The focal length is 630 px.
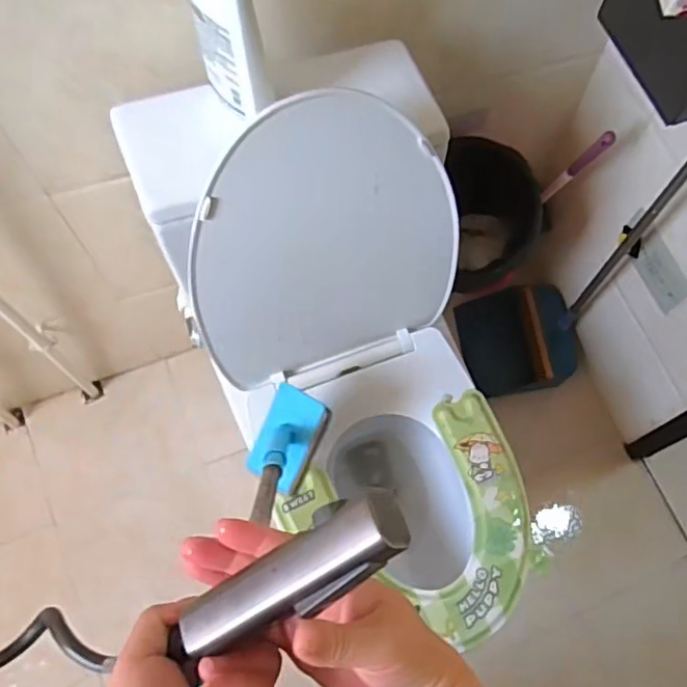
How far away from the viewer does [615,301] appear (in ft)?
4.073

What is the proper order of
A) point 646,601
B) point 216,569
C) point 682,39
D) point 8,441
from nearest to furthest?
point 216,569 < point 682,39 < point 646,601 < point 8,441

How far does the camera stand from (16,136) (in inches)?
31.17

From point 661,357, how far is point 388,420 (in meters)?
0.547

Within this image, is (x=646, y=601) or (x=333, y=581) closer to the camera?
(x=333, y=581)

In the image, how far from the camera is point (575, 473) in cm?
136.3

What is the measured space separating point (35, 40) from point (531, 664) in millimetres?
1226

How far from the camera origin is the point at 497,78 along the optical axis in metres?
1.100

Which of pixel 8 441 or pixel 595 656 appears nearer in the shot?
pixel 595 656

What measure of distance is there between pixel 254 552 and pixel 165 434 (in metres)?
1.041

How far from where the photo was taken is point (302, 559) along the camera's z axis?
0.311 m

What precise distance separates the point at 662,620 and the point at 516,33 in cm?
114.9

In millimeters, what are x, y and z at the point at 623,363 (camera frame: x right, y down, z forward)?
(600, 45, 1278)

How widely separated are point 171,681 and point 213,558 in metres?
0.065

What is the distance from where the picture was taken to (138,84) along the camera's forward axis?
807 millimetres

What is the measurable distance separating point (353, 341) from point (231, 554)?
0.645m

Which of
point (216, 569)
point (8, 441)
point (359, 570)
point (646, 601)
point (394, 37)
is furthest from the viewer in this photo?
point (8, 441)

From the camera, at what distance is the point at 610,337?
4.252 feet

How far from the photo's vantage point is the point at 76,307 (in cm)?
119.4

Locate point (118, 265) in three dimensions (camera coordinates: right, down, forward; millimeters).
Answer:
(-371, -126, 1142)

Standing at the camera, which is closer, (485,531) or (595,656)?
(485,531)

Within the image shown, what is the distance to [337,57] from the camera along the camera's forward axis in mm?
824

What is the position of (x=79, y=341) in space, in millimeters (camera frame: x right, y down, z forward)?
(-490, 5, 1275)
